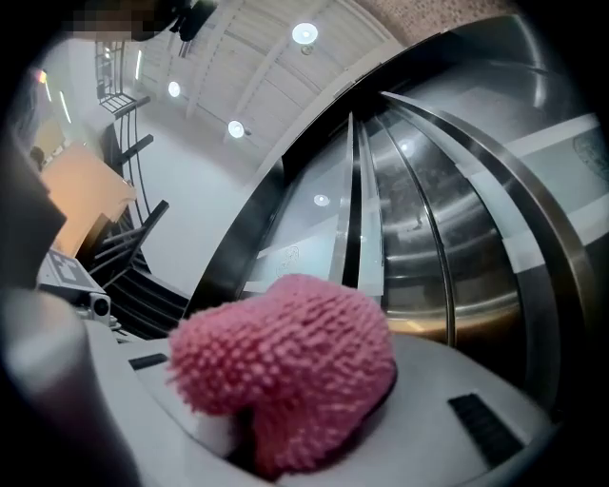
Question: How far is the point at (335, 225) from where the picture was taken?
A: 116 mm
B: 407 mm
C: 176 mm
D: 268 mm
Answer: B: 407 mm

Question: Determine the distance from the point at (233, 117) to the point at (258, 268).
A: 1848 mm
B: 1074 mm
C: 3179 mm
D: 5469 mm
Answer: D: 5469 mm

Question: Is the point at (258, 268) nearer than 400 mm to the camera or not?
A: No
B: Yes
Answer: A: No

